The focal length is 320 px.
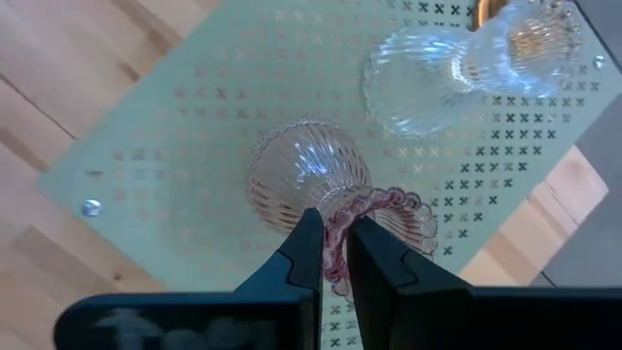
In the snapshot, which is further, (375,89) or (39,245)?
(39,245)

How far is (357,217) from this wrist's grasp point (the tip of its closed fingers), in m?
0.013

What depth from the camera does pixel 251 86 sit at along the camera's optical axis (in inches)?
7.12

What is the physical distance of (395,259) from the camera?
71mm

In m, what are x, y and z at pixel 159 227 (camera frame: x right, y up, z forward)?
(-0.085, -0.030, 0.179)

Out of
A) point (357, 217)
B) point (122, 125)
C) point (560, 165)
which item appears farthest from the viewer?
point (560, 165)

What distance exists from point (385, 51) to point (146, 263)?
189 millimetres

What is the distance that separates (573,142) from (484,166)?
0.074 metres

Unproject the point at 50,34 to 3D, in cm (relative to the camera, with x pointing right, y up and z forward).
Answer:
(-24.0, 12.8, 28.9)

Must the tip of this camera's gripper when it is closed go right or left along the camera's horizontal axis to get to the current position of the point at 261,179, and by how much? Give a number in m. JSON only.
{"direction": "left", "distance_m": 0.036}

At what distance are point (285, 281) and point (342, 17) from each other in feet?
0.560

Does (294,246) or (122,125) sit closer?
(294,246)

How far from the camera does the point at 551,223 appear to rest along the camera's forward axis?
1.375 feet

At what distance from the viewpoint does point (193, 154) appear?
179 millimetres

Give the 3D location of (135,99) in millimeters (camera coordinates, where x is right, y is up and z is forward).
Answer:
(-94, 40, 170)

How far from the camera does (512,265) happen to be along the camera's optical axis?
411mm

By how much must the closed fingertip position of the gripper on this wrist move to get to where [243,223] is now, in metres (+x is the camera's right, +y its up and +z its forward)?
(-0.050, -0.011, 0.079)

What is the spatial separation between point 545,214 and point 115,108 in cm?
49.3

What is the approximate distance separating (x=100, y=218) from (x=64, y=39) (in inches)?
8.76

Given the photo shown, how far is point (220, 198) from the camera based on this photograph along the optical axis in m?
0.184

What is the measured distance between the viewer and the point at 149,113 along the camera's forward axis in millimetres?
172

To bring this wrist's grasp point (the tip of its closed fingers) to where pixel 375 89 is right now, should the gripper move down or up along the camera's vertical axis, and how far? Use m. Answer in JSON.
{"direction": "up", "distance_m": 0.070}

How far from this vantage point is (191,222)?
18.3 centimetres

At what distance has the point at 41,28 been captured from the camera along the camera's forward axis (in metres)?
0.288

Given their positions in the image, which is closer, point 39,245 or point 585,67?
point 585,67

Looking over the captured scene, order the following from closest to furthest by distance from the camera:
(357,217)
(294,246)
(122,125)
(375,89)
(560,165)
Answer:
(294,246) → (357,217) → (122,125) → (375,89) → (560,165)

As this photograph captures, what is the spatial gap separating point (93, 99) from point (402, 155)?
0.291 m
